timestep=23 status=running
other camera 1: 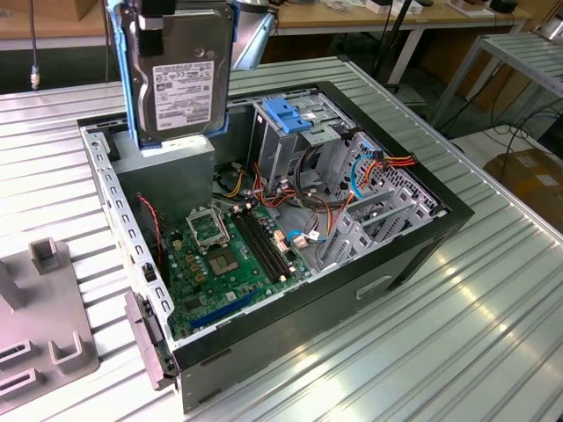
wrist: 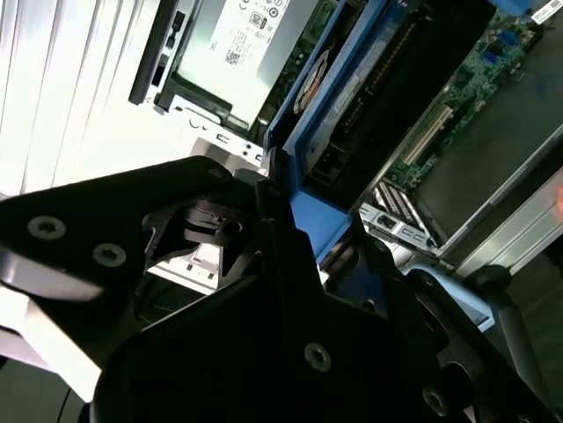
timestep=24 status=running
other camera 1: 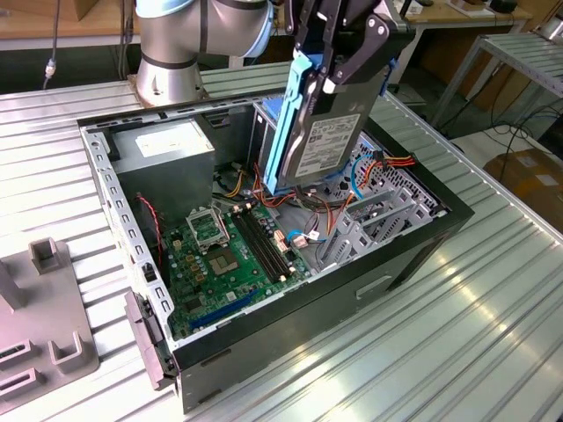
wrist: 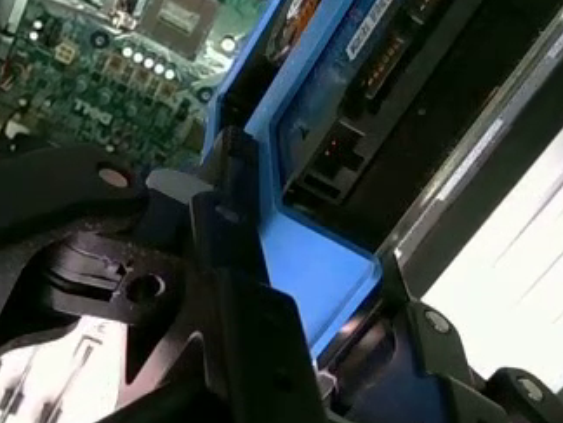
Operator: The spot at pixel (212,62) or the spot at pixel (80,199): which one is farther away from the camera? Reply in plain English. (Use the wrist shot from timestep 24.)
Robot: I think the spot at pixel (212,62).
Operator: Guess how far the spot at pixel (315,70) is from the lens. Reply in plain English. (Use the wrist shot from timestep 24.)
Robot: Approximately 15.7cm.
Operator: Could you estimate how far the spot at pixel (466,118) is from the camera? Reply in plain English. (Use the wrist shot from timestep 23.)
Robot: Its depth is about 44.5cm.
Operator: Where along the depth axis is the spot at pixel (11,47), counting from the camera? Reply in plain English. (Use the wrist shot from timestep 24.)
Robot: It's about 43.3cm away.
